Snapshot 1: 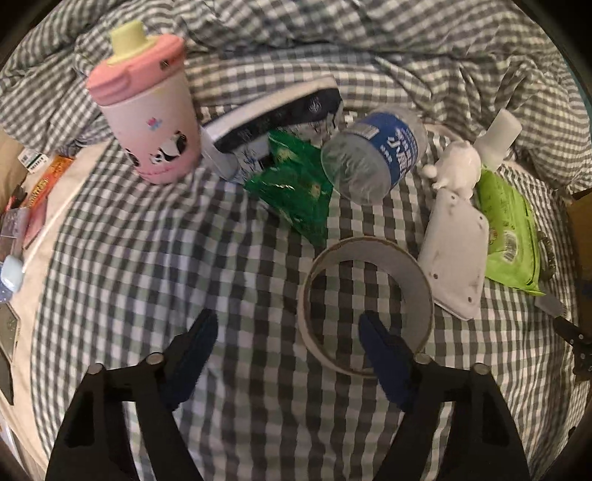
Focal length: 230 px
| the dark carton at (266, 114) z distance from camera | 14.0 centimeters |
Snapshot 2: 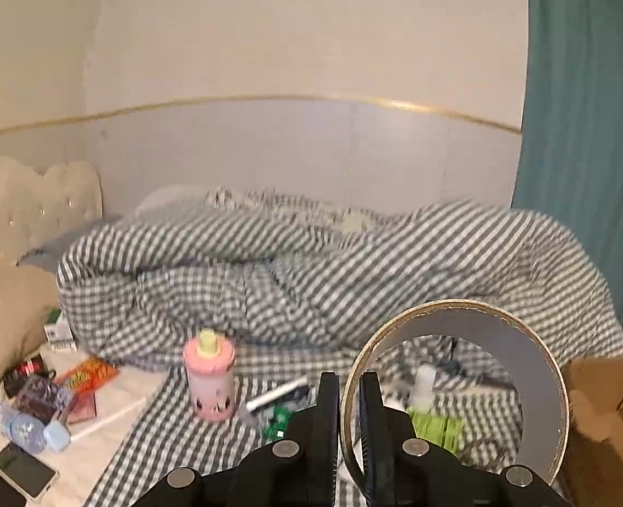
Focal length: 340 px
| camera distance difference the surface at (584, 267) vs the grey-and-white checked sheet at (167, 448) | 15.4 centimeters |
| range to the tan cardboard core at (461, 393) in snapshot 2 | 57.2 centimeters |
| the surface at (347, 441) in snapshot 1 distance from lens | 10.8 centimeters |
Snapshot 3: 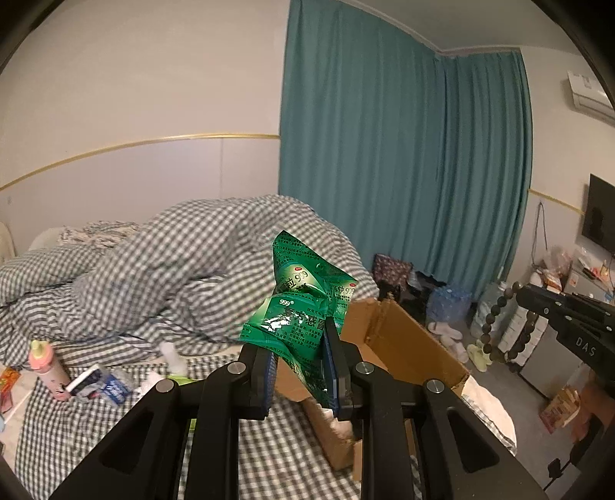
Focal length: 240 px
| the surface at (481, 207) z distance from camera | 158.8 centimeters |
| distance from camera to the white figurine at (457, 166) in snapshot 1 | 15.9 centimeters |
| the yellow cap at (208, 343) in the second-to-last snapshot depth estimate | 48.6 centimeters |
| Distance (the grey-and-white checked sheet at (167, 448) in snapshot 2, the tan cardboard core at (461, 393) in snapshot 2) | 54.4 centimeters |
